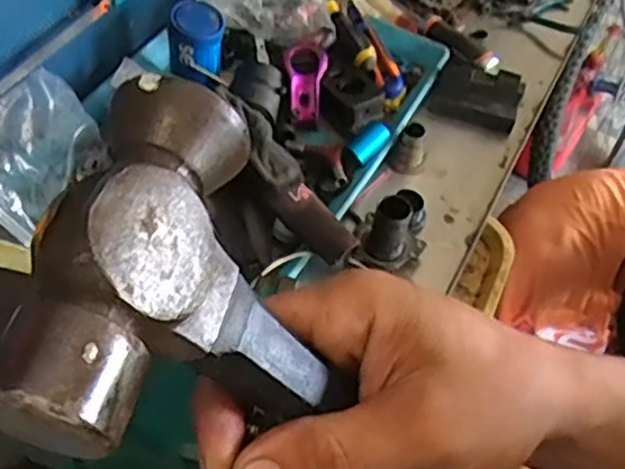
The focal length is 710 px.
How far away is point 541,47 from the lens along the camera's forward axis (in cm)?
93.1

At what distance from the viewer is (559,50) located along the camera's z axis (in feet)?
3.041

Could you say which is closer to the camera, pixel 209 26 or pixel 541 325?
pixel 209 26

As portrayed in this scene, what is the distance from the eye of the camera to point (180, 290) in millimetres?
182

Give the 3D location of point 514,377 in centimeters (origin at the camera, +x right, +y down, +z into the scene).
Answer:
(6.8, 4.8, 24.0)

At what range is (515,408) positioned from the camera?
236 millimetres

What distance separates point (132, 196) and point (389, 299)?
0.325 feet

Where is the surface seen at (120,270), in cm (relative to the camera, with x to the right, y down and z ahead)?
(-4.6, 0.9, 16.7)

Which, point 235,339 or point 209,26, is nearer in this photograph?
point 235,339

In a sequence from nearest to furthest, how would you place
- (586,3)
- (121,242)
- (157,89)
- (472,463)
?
(121,242)
(157,89)
(472,463)
(586,3)

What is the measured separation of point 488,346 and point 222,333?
95 mm

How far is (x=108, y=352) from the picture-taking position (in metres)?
0.157

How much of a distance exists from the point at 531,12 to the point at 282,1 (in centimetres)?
36.1

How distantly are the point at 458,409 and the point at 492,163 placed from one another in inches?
23.55

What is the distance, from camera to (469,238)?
0.726 metres

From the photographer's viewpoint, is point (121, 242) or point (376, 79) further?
point (376, 79)

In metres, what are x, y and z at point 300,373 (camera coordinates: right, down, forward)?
(-0.004, 0.044, 0.222)

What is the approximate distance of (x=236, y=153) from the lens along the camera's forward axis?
205 millimetres

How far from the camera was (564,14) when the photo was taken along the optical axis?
0.964 m

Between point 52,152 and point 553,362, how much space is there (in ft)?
1.676

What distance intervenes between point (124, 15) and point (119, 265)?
2.108 ft

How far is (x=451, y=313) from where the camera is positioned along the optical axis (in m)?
0.242

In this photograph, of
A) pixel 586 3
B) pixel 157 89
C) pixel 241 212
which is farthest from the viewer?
pixel 586 3
